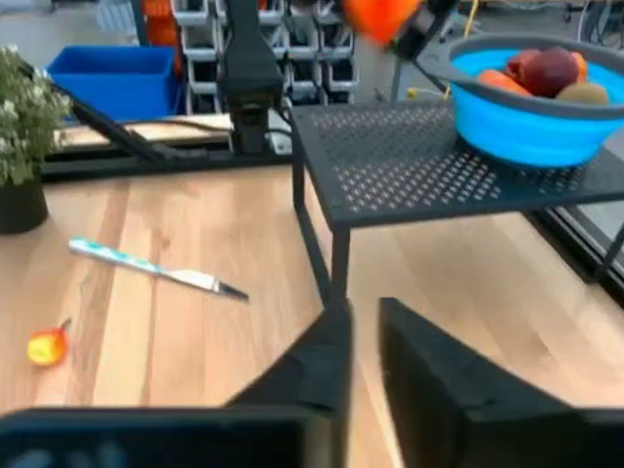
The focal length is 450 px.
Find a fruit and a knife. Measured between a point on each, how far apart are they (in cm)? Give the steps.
Fruit: at (548, 72), depth ≈ 41.9 cm
Knife: at (188, 277), depth ≈ 48.5 cm
Difference in the image plane ≈ 40.9 cm
Depth difference = 48.5 - 41.9 = 6.6 cm
Distance = √(difference in the image plane² + depth difference²) = √(40.9² + 6.6²) = 41.4 cm
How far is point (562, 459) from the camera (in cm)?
3.8
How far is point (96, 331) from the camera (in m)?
0.430
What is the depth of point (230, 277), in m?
0.492
